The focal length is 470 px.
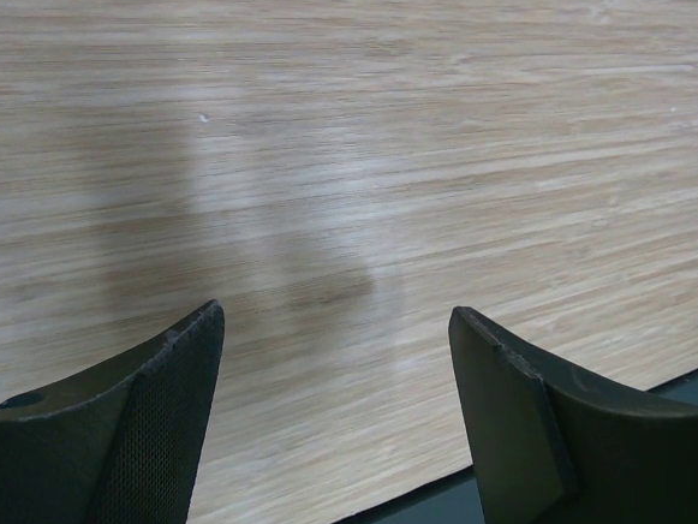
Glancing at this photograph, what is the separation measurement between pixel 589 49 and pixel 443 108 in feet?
0.260

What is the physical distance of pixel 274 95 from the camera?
0.150m

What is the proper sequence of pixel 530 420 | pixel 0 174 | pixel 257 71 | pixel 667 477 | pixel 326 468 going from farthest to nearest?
pixel 326 468 → pixel 257 71 → pixel 0 174 → pixel 530 420 → pixel 667 477

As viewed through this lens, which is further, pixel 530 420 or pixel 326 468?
pixel 326 468

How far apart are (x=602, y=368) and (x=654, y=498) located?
0.202m

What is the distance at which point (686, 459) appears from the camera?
0.165 feet

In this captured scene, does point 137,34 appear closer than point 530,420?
No

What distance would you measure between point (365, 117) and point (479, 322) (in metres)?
0.081

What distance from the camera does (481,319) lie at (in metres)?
0.132

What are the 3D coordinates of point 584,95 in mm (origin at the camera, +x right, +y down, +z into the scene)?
(102, -72, 202)

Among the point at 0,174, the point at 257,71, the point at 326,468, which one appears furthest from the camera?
the point at 326,468

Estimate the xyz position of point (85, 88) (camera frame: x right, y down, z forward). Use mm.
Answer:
(-73, -48, 129)

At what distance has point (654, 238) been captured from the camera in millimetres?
237

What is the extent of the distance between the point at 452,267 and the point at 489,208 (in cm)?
2.9

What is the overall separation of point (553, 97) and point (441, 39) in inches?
2.32

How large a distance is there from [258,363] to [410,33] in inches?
5.00

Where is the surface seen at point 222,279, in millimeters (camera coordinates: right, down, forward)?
(-41, 6, 153)

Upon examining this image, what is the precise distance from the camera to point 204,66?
0.460 ft

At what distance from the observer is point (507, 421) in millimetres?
101

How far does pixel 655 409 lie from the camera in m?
0.069

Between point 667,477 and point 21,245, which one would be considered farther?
point 21,245

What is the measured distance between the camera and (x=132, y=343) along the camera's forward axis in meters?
0.145

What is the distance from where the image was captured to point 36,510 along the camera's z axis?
0.199ft
